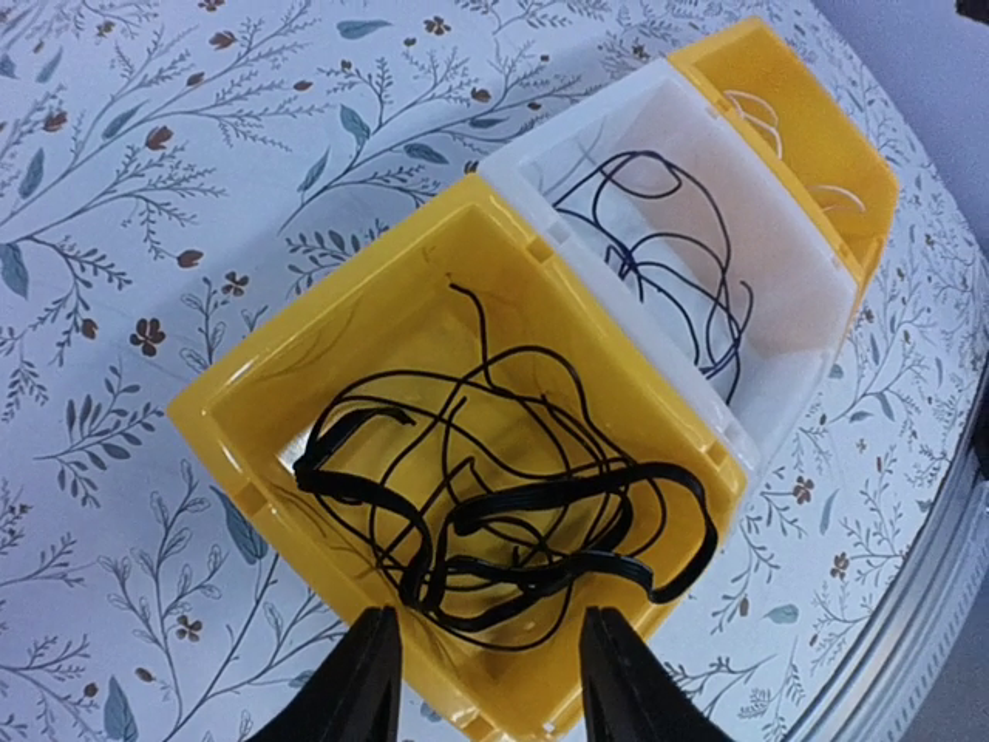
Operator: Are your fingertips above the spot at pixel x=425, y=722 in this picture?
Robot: Yes.
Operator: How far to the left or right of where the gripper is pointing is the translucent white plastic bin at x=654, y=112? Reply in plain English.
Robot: Lining my fingers up with the translucent white plastic bin at x=654, y=112 takes a sideways move of 7.4 centimetres right.
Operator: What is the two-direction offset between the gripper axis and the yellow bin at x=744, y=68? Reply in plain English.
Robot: The sideways and vertical offset from the gripper's axis to the yellow bin at x=744, y=68 is 15.1 centimetres right and 13.7 centimetres up.
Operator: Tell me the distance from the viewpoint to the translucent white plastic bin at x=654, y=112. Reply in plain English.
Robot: Measured from the camera, the translucent white plastic bin at x=654, y=112 is 21.3 centimetres away.
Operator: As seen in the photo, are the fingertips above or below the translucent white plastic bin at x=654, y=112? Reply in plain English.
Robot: In the photo, the fingertips are below the translucent white plastic bin at x=654, y=112.
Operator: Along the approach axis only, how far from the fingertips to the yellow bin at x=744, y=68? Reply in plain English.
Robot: The approach-axis offset between the TCP and the yellow bin at x=744, y=68 is 24.7 centimetres.
